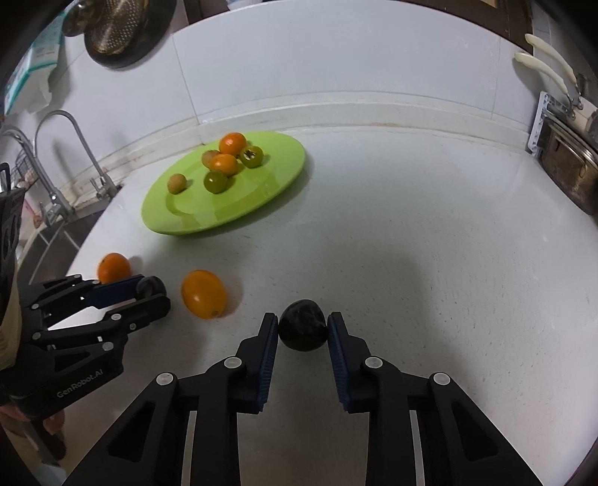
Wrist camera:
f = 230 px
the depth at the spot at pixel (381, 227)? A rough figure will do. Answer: Maybe 19 cm.
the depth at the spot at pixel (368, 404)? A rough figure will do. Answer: Maybe 6 cm.
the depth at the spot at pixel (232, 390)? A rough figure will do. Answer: Maybe 6 cm.
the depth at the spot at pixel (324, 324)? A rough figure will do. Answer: Maybe 11 cm.
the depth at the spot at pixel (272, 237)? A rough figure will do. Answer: Maybe 20 cm.
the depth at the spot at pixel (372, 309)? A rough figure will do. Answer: Maybe 15 cm.
